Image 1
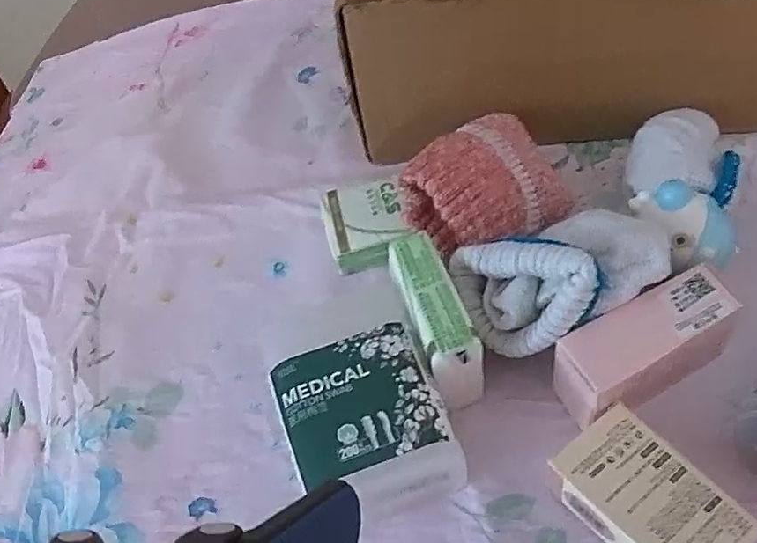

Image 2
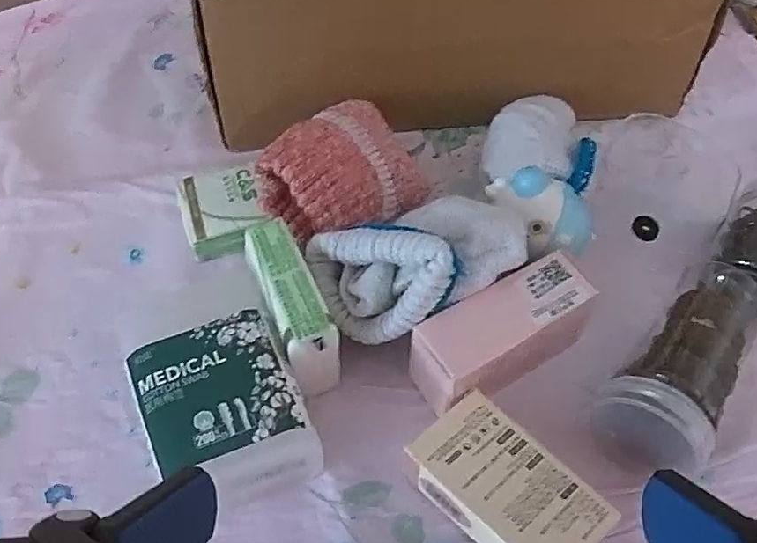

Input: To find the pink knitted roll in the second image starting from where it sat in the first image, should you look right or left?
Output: Left
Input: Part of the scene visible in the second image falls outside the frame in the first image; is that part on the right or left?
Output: Right
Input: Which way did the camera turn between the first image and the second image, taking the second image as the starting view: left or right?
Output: Left
